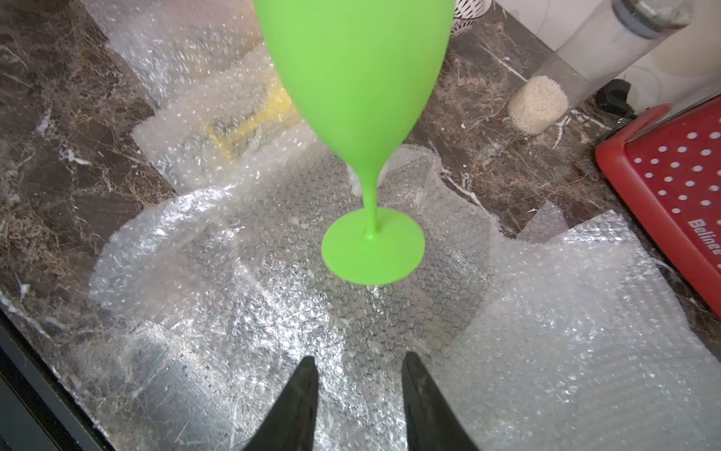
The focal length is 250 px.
forward distance from fingertips along the tool axis to the bubble wrap sheet near (221, 277): 13.1 centimeters
the bubble wrap sheet near (221, 277) left-right relation to gripper: left
